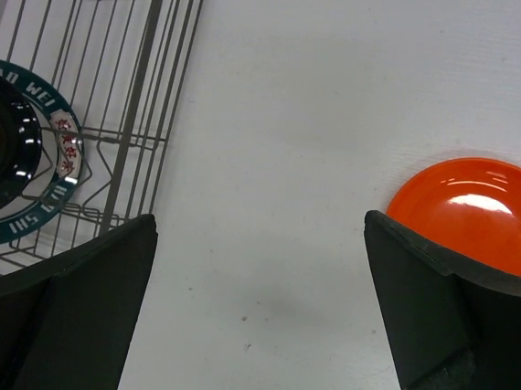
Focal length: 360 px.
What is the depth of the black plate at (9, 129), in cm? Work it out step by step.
True size ≈ 12.1 cm
Opposite edges: (10, 82), (10, 202)
Size in the image = 202 - 82 = 120 px
Distance = focal length * true size / size in the image = 360 * 12.1 / 120 = 36.3 cm
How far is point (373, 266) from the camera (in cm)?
13.7
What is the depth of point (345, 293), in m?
0.34
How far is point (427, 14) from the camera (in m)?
0.36
